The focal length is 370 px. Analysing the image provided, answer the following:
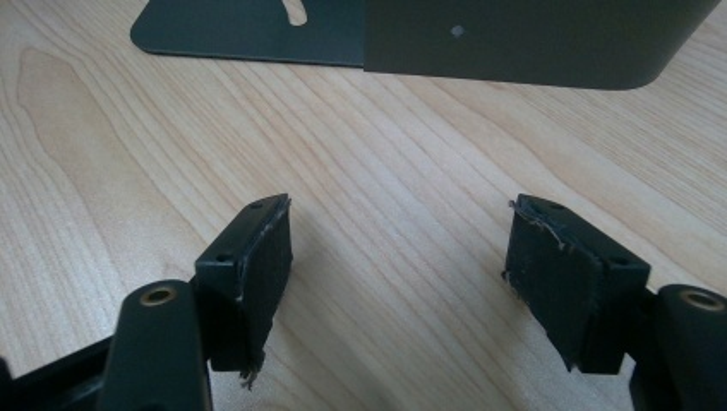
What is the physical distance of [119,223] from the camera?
115 millimetres

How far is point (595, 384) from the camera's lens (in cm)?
9.1

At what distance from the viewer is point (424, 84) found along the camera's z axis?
0.468 feet

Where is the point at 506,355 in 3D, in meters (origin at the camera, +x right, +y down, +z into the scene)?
(0.037, 0.039, 0.095)

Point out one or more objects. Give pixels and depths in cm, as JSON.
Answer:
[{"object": "bracket", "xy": [532, 43], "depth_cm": 12.7}]

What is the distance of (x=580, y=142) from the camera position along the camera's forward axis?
128 millimetres

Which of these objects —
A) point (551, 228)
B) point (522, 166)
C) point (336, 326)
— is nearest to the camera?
point (551, 228)

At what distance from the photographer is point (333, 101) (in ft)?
0.455

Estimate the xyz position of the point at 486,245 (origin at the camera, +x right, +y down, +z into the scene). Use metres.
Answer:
(0.036, 0.012, 0.110)

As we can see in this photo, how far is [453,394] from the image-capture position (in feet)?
0.298

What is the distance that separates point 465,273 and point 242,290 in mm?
65

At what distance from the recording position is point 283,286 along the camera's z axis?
0.311ft

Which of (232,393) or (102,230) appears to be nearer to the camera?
(232,393)

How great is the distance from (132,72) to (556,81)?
0.165m

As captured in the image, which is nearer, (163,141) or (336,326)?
(336,326)

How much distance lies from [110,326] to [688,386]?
122 mm

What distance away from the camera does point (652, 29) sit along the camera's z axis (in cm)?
11.9

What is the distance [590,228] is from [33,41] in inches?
8.48
